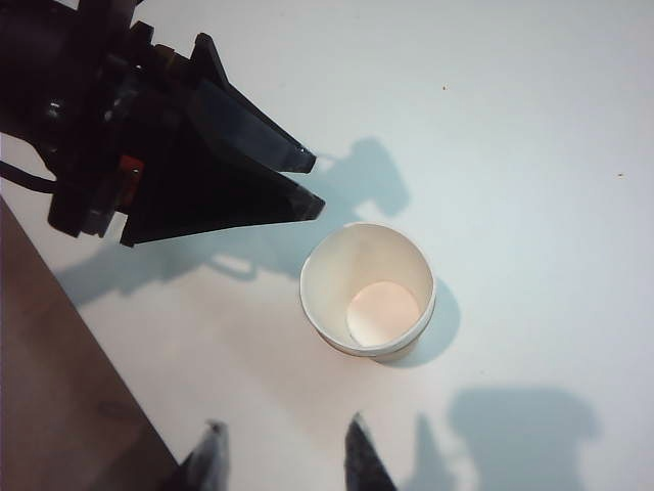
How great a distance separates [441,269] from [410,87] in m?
0.186

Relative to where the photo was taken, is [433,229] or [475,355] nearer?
[475,355]

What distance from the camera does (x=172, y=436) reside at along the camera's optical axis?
0.362m

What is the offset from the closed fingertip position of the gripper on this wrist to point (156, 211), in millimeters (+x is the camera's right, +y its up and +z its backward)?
(-62, 50, -91)

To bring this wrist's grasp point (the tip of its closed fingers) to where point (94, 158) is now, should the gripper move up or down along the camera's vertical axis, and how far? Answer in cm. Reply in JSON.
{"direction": "up", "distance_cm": 6.7}

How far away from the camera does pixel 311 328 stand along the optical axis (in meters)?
0.373

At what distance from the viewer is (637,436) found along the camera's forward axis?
30.0 cm

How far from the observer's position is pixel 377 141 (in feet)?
1.406

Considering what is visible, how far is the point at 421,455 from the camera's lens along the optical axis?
0.322 m

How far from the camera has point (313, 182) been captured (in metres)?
0.426

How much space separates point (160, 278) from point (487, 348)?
28.3 centimetres

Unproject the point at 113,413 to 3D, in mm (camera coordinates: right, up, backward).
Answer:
(-545, -422, -1163)

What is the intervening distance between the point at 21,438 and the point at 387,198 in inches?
49.98

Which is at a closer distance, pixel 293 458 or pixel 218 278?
pixel 293 458

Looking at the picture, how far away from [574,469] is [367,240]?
199 millimetres

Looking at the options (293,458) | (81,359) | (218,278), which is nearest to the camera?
(293,458)

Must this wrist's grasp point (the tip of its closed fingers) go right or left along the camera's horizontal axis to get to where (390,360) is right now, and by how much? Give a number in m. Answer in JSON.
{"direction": "right", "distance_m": 0.053}

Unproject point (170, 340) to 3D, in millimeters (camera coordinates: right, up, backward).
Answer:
(-138, -81, -394)

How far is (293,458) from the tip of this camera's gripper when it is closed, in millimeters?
270

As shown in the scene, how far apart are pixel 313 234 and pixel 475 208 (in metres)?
0.138

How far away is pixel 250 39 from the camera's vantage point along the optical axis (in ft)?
1.687

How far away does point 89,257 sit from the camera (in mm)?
444

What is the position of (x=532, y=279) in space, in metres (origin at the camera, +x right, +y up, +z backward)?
(0.151, -0.027, -0.352)

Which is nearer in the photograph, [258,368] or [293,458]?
[293,458]

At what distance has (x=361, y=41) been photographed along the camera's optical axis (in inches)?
18.89

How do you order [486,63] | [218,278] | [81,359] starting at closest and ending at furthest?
[218,278] < [486,63] < [81,359]

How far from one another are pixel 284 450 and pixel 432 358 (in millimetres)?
128
